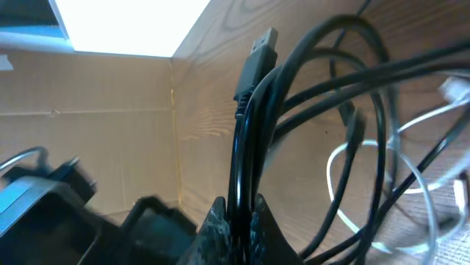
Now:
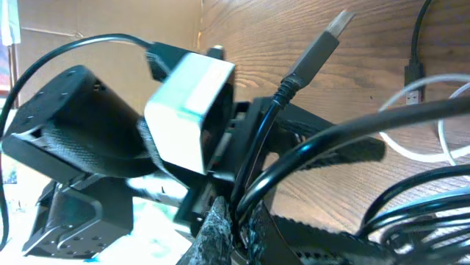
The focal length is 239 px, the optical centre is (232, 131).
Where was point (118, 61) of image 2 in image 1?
[97, 129]
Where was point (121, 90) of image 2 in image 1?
[102, 156]
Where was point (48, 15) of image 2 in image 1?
[23, 98]
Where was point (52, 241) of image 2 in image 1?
out of view
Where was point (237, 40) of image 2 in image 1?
[206, 93]
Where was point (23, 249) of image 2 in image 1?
out of view
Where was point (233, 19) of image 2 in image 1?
[200, 75]
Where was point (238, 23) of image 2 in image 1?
[204, 79]
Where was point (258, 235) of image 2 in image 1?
on the gripper
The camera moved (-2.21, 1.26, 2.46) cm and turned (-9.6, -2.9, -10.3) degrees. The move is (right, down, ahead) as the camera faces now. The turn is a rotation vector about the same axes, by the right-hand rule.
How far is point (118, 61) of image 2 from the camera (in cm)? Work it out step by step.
Same point in image 1: (97, 129)
Lens distortion: small
Corrected for the turn = (97, 129) rotated by (9.6, 2.9, 10.3) degrees = (116, 66)
Shift in y = 66 - 61 = 5 px, too small to triangulate
Depth by eye ≈ 85.5 cm
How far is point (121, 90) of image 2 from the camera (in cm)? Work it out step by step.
Same point in image 1: (102, 156)
Lens distortion: small
Corrected for the turn = (102, 156) rotated by (9.6, 2.9, 10.3) degrees = (118, 94)
Shift in y = 94 - 90 = 4 px, too small to triangulate
Depth by eye ≈ 87.7 cm
